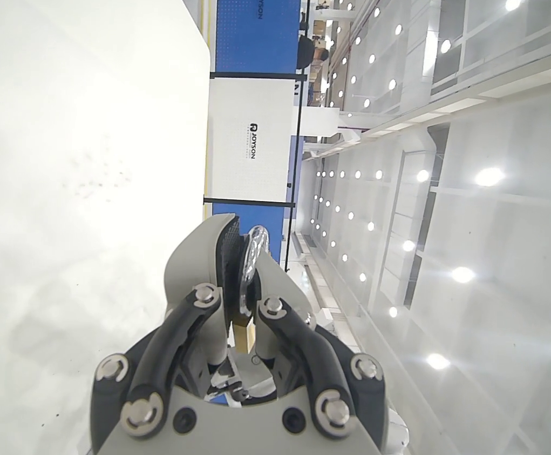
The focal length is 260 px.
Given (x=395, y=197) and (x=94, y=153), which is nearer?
(x=94, y=153)

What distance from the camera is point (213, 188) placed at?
123.65 inches

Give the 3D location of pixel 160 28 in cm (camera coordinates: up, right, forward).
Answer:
(29.4, -16.8, 36.8)

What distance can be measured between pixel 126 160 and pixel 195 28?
1.260 ft

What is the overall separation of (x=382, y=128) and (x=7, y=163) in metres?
10.21

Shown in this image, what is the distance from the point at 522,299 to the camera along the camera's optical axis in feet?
20.09

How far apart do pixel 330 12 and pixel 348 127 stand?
3930 mm

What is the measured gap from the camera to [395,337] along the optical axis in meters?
8.99

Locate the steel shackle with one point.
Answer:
[251,259]

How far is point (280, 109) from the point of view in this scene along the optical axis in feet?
9.59

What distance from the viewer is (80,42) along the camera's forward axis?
0.21 m

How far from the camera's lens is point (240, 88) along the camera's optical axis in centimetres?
287.8

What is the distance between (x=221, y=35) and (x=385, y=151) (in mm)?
8960

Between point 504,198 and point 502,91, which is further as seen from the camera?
point 504,198

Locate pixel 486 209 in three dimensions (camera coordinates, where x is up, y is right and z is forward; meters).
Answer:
(0.445, 5.394, 7.008)

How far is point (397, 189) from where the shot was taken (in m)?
9.74

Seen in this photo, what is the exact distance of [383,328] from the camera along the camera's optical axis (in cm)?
926.1

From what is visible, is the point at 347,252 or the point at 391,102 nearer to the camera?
the point at 391,102
